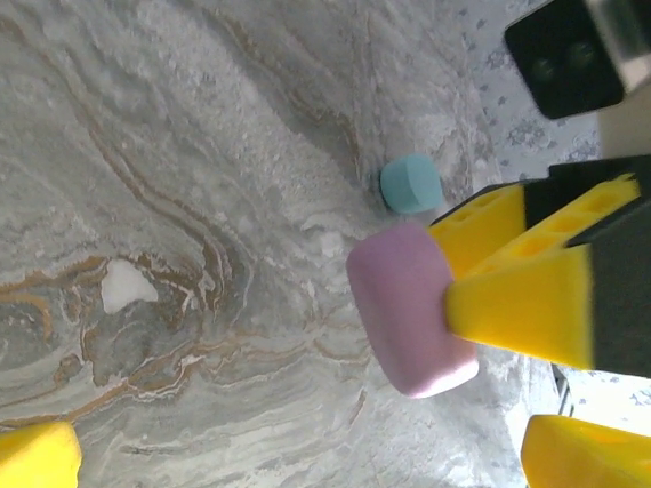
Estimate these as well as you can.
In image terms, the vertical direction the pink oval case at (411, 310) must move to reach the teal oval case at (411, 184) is up.
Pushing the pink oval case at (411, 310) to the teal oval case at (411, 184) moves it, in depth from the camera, farther
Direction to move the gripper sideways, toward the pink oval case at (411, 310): right.
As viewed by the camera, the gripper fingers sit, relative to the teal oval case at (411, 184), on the left.
